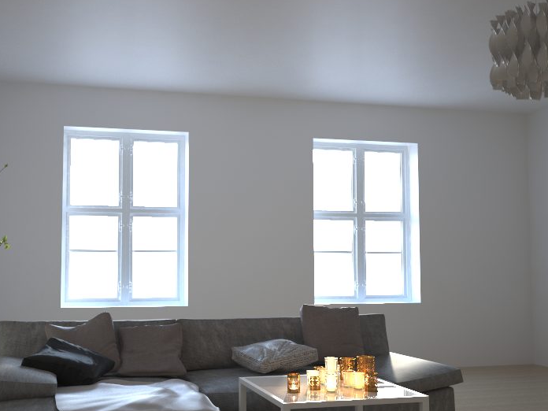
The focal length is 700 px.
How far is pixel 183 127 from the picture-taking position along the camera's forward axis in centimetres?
687

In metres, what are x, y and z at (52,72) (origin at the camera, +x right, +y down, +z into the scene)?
(-1.96, -1.18, 6.11)

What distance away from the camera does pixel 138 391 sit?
3.42 meters

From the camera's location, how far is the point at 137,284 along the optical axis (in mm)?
6850

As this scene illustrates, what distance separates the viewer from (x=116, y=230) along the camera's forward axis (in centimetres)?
683

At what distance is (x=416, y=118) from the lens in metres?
7.67

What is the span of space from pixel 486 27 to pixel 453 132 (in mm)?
2742

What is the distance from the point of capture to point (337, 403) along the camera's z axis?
2.97 m

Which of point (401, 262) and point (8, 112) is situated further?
point (401, 262)

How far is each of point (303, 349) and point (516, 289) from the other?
444 centimetres

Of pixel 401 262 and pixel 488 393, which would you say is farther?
pixel 401 262

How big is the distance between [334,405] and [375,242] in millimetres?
4815

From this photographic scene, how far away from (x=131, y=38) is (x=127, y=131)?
1677 mm

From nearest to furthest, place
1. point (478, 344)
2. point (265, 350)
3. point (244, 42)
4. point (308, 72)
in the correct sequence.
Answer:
point (265, 350)
point (244, 42)
point (308, 72)
point (478, 344)

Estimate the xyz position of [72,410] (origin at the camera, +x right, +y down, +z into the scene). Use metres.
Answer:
(-0.89, 0.91, 3.03)

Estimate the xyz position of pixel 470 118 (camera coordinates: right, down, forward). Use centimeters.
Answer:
(217, -96, 788)

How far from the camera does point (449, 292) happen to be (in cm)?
761

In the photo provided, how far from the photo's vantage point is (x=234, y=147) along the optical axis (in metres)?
7.01

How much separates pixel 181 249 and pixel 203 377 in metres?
2.98

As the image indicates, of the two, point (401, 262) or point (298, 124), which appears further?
point (401, 262)

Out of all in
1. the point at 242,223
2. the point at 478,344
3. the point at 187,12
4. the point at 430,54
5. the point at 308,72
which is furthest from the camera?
the point at 478,344

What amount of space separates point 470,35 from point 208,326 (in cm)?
290

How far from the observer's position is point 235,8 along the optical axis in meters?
4.66
